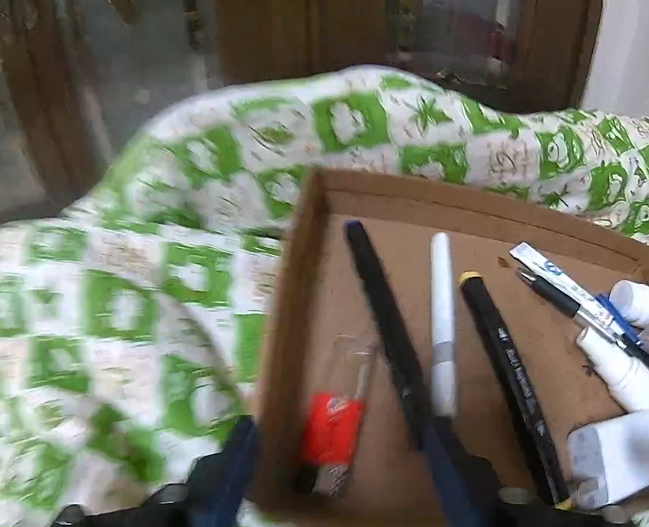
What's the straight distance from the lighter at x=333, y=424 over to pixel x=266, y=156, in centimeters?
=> They're about 16.8 cm apart.
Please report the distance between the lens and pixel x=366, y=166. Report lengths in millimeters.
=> I'd say 235 mm.
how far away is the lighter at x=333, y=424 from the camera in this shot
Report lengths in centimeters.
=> Somewhere near 15.3 cm.
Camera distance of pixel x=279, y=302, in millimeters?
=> The depth is 162 mm.
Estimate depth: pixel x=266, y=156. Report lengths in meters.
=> Looks like 0.230 m.
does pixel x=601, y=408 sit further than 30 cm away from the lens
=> No.
